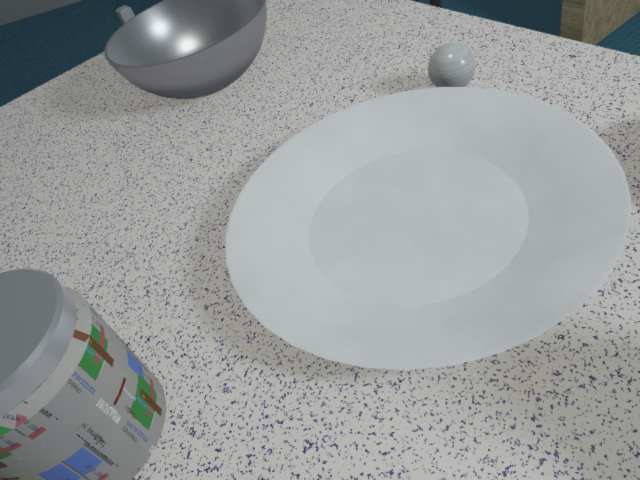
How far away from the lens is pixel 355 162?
16.77 inches

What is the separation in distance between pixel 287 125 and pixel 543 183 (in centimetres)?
23.6

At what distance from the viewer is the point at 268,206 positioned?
400 mm

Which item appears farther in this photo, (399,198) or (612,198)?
(399,198)

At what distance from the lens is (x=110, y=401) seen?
264 millimetres

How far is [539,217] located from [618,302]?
0.233 feet

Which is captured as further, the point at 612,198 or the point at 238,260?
the point at 238,260

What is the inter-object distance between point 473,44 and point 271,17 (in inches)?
10.97

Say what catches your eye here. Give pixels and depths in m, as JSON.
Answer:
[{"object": "plate", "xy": [428, 228], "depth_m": 0.361}]

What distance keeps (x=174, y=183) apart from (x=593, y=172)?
330 mm

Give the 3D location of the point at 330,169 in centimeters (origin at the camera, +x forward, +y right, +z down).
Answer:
(42.4, 0.8, -5.5)

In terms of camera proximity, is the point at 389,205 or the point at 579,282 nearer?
the point at 579,282

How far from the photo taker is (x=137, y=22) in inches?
23.95

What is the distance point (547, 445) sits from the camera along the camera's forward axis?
0.832 ft

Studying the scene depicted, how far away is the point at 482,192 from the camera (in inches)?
14.62

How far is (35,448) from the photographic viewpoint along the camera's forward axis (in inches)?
9.46

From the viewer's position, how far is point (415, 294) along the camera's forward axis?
327 millimetres

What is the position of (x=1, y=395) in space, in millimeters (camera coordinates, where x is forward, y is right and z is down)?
(221, -130, 63)
